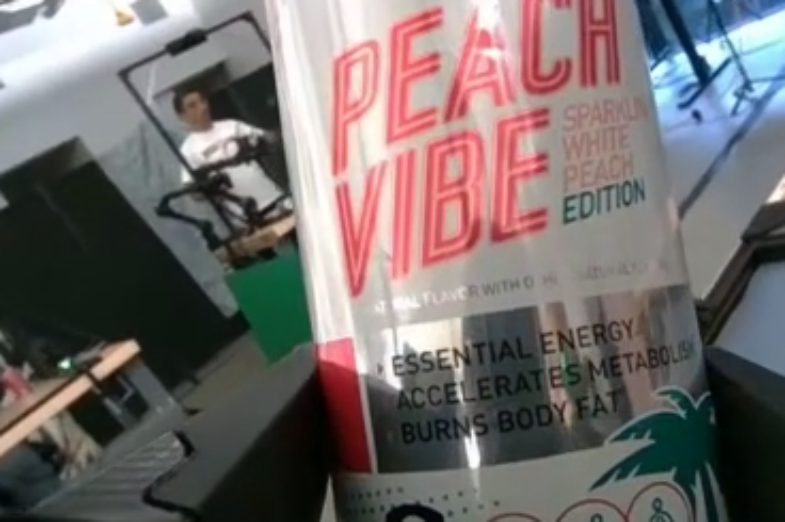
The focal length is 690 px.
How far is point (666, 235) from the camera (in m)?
0.089
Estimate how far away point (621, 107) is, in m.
0.087
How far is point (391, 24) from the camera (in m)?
0.085
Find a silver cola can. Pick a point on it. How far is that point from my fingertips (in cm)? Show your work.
Where the fingertips would meet: pixel (516, 377), depth: about 11.0 cm
Silver cola can: pixel (534, 520), depth: about 7.7 cm
Forward = object depth - fingertip depth = 7.7 - 11.0 = -3.3 cm
Right of the fingertips: about -0.1 cm
Down from the fingertips: about 1.1 cm
Distance = sqrt(forward^2 + right^2 + down^2) = sqrt((-3.3)^2 + (-0.1)^2 + 1.1^2) = 3.5 cm
